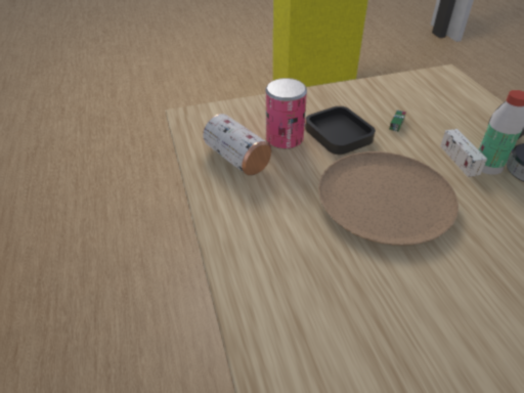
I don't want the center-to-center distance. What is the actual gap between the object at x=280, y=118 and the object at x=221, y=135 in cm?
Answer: 3.7
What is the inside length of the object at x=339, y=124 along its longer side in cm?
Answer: 10.4
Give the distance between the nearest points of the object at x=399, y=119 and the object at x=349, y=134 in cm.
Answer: 4.4
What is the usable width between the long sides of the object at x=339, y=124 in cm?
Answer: 8.8
